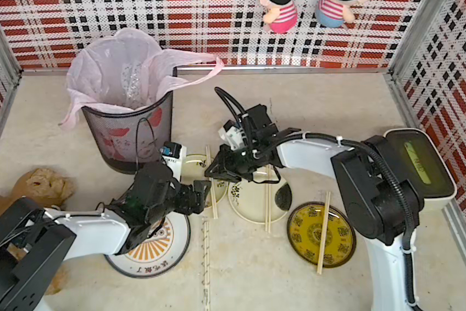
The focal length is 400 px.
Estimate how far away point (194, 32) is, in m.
1.20
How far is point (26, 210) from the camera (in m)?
0.50
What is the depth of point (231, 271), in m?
0.86
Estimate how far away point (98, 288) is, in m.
0.84
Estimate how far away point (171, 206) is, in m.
0.80
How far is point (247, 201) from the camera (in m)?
0.95
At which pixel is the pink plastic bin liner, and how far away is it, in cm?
(117, 70), 96.7 cm
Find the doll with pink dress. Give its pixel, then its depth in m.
(281, 17), 1.005 m
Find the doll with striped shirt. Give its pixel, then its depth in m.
(333, 11), 1.007 m
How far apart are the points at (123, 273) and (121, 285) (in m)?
0.03
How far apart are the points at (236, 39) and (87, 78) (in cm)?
51.6
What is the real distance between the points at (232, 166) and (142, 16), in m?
0.51
